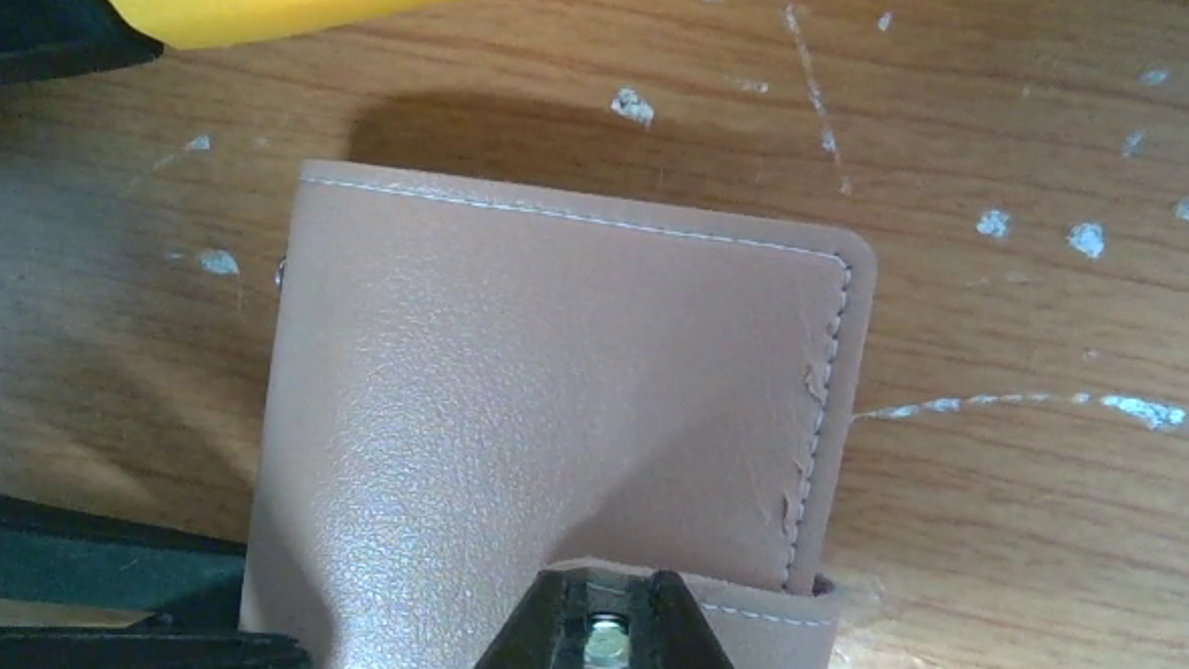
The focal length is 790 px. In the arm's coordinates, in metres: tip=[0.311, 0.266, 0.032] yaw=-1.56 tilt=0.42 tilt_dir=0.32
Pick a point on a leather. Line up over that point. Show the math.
Leather: pixel (531, 379)
Where the gripper would land: (617, 600)
Gap right in the picture ≈ -0.011 m
Gap up in the picture ≈ 0.027 m
Picture right, in the arm's axes = (cos(yaw), sin(yaw)) = (cos(-1.56), sin(-1.56)) = (0.011, -1.000)
Picture up, in the arm's axes = (-sin(yaw), cos(yaw)) = (1.000, 0.011)
Move = gap right × picture right + gap up × picture up = -0.011 × (0.011, -1.000) + 0.027 × (1.000, 0.011) = (0.027, 0.011) m
Goal = tip + move = (0.311, 0.266) + (0.027, 0.011) = (0.338, 0.277) m
Distance to move = √(0.027² + 0.011²) = 0.029 m
Lined up already (within 0.02 m)? 0.029 ≥ 0.02, so no
